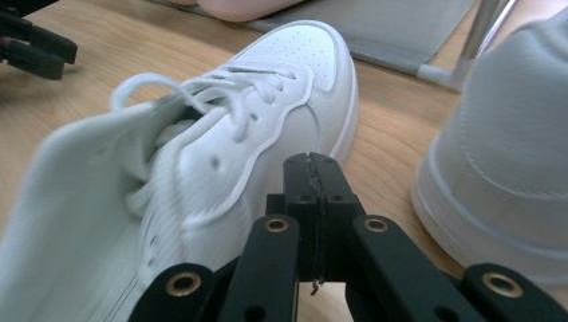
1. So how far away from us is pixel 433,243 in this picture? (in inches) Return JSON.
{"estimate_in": 6.1}
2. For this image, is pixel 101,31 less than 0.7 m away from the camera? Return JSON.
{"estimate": true}
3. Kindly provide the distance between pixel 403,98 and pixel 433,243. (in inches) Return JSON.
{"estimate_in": 4.5}
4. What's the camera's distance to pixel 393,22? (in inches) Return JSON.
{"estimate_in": 11.2}
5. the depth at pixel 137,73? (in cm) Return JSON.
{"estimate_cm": 30.1}
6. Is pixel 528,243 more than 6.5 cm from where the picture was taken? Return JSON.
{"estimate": true}
